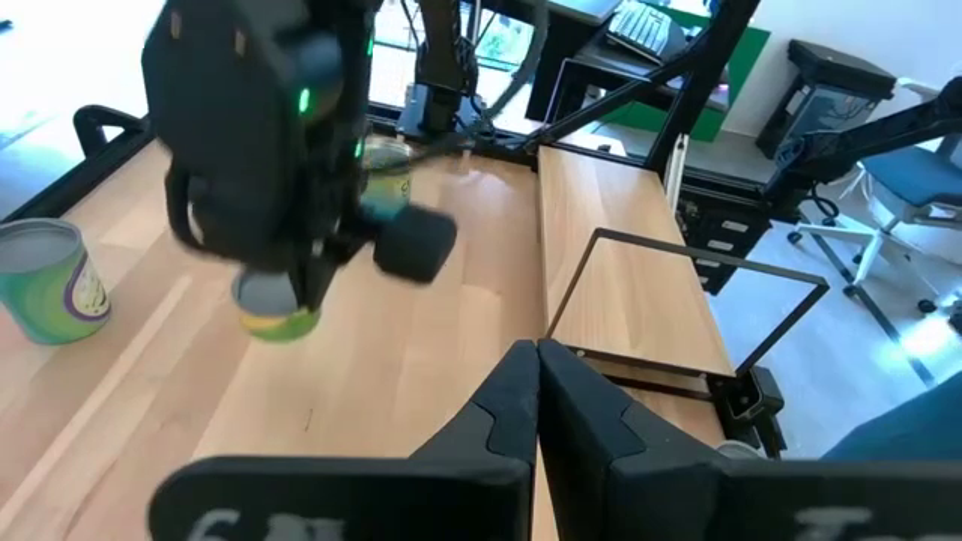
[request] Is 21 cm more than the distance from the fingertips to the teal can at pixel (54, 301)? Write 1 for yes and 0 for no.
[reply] 0
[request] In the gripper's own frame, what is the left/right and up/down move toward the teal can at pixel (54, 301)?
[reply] left: 35.2 cm and down: 9.4 cm
